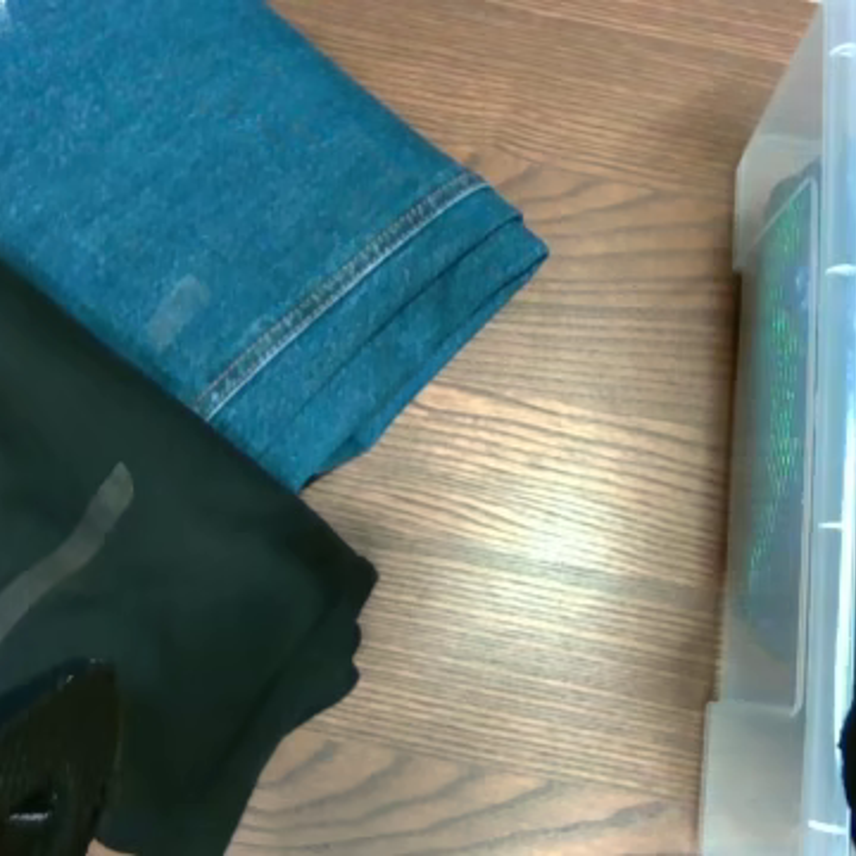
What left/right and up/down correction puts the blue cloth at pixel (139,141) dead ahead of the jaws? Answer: Left by 0.145 metres, up by 0.039 metres
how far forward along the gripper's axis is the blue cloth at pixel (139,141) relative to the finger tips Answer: 0.267 metres
